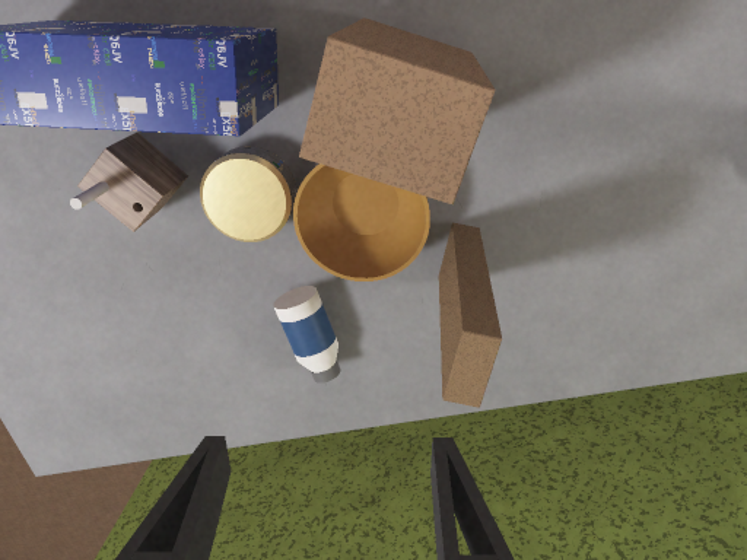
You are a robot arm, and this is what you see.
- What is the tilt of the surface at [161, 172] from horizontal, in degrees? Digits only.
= 90
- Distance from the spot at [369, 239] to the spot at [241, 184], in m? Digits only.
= 0.132
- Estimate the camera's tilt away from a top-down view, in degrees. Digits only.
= 26
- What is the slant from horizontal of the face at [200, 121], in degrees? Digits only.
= 0
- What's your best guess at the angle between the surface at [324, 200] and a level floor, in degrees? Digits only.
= 39
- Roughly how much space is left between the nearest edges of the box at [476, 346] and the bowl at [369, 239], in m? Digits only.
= 0.024
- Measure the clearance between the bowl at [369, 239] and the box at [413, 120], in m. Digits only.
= 0.027
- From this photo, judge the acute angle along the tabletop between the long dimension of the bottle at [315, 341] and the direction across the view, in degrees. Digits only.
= 72
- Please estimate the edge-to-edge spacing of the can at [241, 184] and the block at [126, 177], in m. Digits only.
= 0.021
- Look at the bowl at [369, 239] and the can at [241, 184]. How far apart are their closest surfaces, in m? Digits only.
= 0.007
